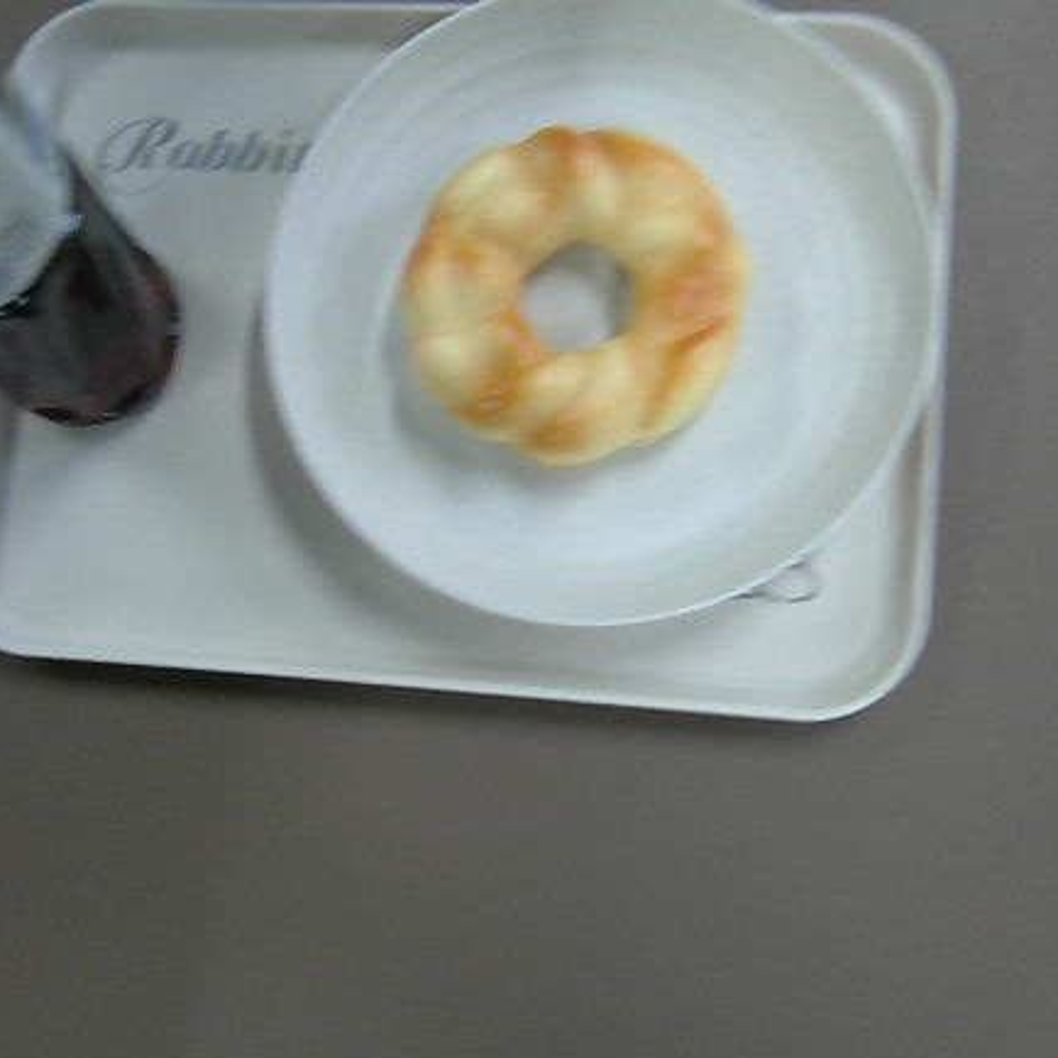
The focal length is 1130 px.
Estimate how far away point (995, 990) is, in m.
0.328
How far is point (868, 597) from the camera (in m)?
0.342
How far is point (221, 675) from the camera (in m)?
0.359
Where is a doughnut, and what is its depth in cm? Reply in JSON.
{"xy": [619, 194], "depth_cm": 33.4}
